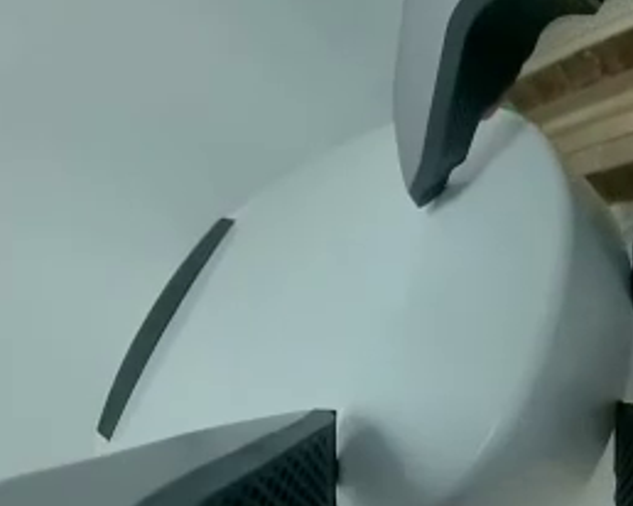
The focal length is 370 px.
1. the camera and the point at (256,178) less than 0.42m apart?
no
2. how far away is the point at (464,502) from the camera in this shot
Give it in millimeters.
68
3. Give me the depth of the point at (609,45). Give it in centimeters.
58.3
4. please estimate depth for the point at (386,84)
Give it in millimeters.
964
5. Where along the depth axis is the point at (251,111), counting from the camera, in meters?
0.790
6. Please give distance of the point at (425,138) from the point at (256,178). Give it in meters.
0.691
